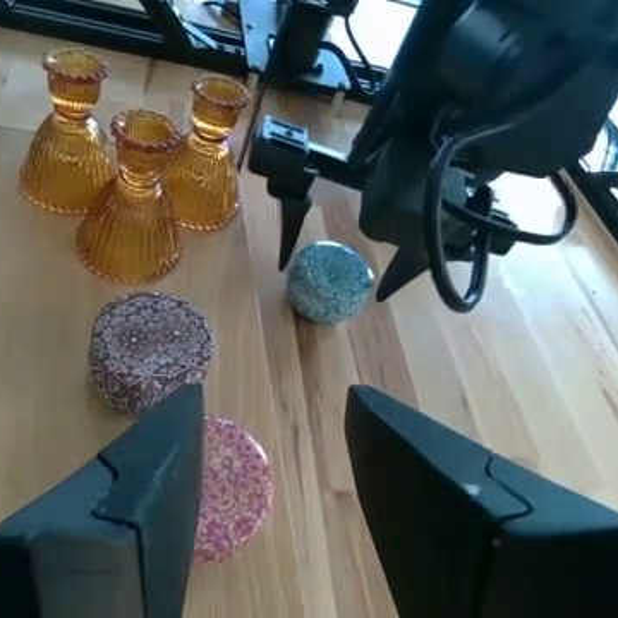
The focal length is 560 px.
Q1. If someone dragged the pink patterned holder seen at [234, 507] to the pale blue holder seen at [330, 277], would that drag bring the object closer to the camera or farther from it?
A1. Farther

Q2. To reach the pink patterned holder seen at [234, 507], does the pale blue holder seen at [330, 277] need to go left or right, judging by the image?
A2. Left

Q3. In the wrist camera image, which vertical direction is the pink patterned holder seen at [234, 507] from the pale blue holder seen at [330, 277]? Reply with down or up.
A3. Down

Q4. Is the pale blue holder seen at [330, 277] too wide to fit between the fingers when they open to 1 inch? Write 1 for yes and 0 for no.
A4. 1

